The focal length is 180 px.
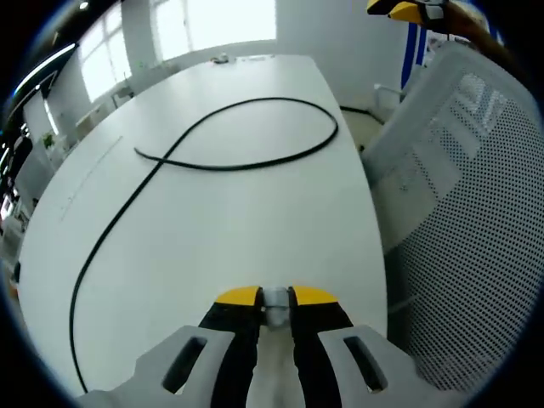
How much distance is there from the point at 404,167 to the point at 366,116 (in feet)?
7.75

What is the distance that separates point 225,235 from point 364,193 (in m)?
0.16

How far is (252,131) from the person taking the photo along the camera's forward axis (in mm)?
274

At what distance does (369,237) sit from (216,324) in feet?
0.49

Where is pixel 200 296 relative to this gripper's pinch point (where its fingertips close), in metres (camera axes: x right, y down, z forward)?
(-0.065, 0.016, 0.010)

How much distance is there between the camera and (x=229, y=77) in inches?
23.11

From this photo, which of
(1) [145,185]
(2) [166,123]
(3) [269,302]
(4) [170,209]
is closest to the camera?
(3) [269,302]

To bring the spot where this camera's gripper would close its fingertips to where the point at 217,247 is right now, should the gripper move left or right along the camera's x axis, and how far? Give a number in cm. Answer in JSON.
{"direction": "left", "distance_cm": 5.5}

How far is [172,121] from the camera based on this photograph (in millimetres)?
334

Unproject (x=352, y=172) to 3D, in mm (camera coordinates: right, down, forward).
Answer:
(98, -41, 209)

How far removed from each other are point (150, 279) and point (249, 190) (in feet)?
0.46

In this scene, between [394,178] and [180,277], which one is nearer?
[180,277]

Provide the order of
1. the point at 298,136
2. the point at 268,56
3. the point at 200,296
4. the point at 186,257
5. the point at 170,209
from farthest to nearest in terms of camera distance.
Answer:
the point at 268,56
the point at 298,136
the point at 170,209
the point at 186,257
the point at 200,296

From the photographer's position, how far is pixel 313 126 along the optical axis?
0.929 ft

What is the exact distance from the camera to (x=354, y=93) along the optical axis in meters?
1.86

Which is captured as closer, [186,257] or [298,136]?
[186,257]

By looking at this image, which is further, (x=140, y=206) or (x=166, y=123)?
(x=166, y=123)

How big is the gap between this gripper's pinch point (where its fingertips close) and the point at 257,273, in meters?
0.03

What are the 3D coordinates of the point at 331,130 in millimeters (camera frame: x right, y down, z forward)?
(95, -127, 275)

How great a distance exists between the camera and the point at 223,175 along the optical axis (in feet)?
0.69

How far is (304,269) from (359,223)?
0.07m

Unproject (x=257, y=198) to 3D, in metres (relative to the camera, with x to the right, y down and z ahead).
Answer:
(-0.018, -0.007, 0.187)

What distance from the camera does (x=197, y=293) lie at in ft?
0.42

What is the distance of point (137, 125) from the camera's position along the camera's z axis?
368mm

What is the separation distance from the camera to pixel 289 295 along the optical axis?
10.6 centimetres

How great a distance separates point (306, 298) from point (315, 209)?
0.10 meters

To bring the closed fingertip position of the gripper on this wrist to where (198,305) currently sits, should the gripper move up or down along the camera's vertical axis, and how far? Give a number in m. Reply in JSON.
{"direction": "down", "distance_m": 0.023}
